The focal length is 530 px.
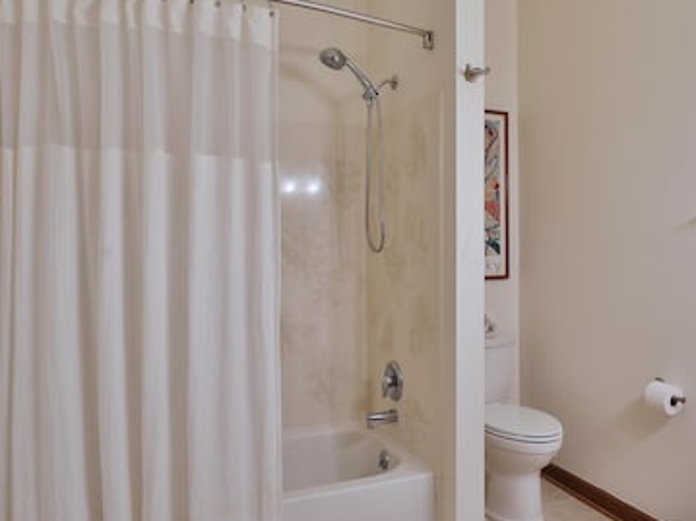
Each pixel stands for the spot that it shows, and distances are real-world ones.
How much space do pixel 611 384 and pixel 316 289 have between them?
4.56 feet

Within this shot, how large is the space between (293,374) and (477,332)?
3.21ft

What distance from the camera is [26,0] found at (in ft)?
5.24

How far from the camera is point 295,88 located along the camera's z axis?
98.2 inches

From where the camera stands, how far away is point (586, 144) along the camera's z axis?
237 centimetres

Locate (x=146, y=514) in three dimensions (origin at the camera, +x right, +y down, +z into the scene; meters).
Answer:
(-0.58, 0.74, 1.65)

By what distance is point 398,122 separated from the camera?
7.42 feet

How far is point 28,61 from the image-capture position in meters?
1.59

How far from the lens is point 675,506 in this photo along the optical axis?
2.00m

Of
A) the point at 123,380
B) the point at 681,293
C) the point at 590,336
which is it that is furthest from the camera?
the point at 590,336

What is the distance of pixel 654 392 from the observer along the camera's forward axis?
1975 mm

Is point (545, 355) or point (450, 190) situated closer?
point (450, 190)

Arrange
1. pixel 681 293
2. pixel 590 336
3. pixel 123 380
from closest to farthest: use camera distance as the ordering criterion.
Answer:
pixel 123 380, pixel 681 293, pixel 590 336

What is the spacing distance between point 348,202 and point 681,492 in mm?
1831

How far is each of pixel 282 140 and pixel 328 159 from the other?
232 mm

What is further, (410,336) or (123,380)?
(410,336)

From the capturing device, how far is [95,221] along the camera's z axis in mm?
1635

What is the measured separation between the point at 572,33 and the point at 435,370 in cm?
172

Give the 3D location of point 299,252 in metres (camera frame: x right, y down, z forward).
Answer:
(-0.22, -0.04, 2.52)

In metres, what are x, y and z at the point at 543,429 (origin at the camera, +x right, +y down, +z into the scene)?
(0.82, 0.70, 2.18)

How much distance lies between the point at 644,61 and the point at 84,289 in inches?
87.6

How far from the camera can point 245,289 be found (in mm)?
1742

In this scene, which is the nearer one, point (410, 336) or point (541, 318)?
point (410, 336)
